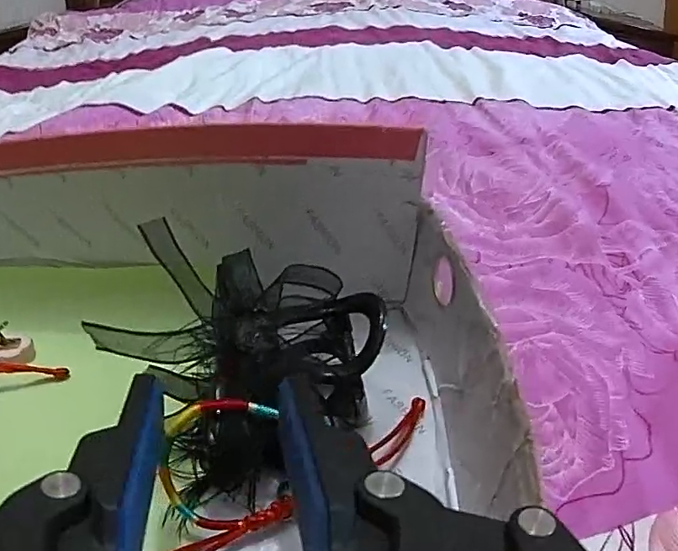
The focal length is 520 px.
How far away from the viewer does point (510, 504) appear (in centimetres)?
11.1

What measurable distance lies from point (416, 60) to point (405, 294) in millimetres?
493

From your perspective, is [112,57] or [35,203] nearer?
[35,203]

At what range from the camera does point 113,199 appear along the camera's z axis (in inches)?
7.26

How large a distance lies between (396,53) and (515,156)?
367mm

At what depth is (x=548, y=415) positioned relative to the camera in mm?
170

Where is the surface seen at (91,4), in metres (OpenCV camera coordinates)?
(-0.848, -0.995, 1.525)

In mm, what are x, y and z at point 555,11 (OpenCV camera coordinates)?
(647, -707, 1222)

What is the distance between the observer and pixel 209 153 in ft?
0.564

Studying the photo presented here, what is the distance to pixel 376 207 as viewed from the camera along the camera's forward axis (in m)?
0.187

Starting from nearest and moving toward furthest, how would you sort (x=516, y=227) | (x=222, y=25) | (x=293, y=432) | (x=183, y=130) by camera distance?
1. (x=293, y=432)
2. (x=183, y=130)
3. (x=516, y=227)
4. (x=222, y=25)

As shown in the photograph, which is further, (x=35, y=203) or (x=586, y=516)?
(x=35, y=203)

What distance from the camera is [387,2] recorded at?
1071 mm

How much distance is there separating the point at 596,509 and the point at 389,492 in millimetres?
105

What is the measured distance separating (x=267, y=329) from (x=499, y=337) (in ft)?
0.221

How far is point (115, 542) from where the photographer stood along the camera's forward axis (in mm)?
64

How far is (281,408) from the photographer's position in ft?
0.373
